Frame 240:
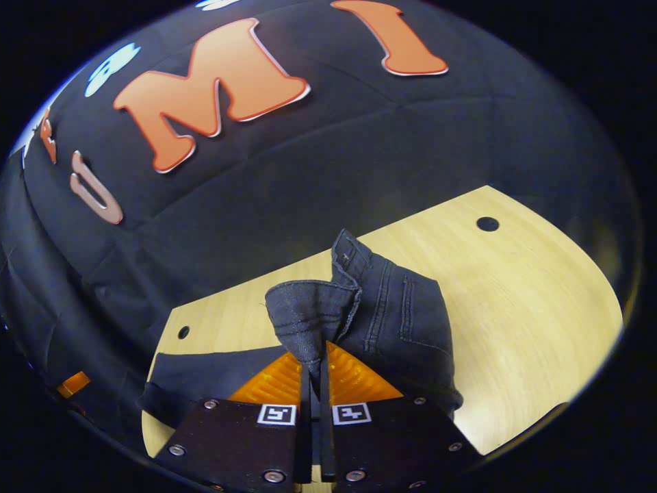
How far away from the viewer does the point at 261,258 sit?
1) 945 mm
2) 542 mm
2
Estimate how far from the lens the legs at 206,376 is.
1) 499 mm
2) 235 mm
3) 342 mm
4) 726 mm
3
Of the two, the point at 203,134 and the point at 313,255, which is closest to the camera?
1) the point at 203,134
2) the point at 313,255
1
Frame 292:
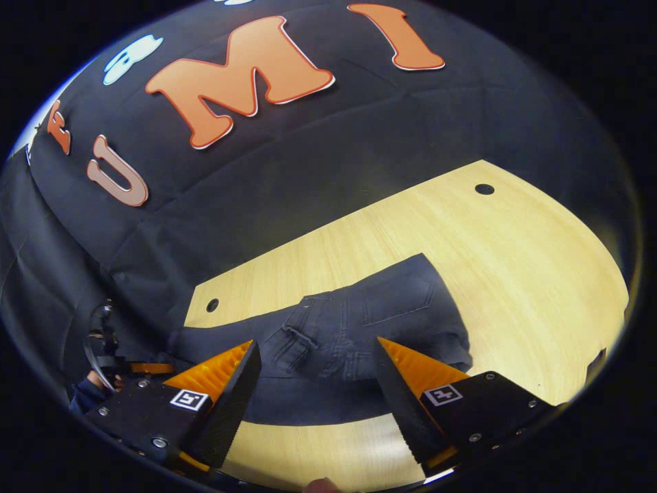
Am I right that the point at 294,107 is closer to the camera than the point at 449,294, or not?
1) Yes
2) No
2
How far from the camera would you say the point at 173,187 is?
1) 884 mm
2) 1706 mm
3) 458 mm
3
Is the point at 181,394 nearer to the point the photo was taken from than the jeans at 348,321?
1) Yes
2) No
1
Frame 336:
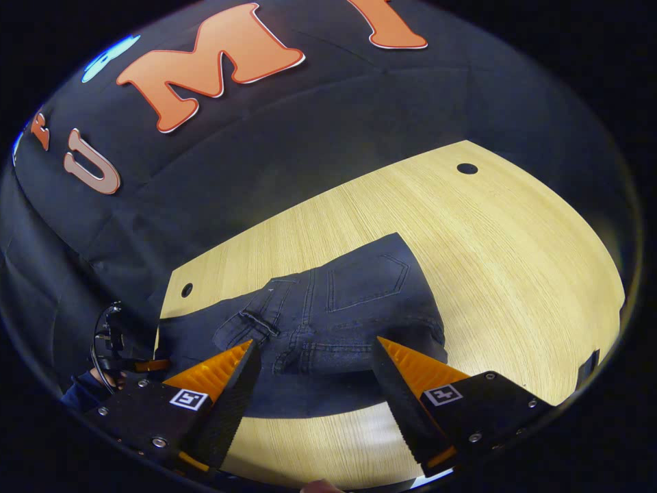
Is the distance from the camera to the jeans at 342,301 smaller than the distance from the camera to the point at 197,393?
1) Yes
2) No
2
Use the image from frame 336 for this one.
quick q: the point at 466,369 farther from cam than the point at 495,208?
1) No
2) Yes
1
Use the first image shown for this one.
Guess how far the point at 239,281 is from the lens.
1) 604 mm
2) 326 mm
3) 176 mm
1
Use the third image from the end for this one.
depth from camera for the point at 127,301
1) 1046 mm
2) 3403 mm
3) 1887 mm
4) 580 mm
4
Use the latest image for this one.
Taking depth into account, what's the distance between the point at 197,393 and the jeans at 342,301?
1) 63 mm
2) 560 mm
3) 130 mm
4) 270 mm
4
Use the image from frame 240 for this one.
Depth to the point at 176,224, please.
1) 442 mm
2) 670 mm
1
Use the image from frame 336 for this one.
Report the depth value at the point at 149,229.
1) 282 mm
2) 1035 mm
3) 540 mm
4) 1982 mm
3
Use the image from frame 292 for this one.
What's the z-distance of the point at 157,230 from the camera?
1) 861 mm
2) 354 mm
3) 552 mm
3
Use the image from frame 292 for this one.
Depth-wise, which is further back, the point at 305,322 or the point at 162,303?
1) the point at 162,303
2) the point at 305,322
1
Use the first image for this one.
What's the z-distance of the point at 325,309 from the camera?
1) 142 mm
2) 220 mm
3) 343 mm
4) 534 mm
1
